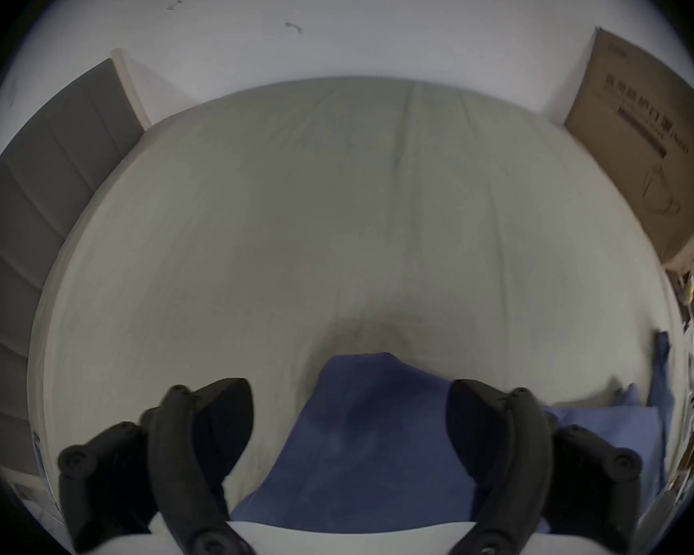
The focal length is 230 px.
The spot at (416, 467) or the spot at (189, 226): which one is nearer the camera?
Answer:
spot at (416, 467)
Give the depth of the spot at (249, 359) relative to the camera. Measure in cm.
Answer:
13.4
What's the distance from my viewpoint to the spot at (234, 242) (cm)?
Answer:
18.0
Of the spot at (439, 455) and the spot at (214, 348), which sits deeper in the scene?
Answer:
spot at (214, 348)
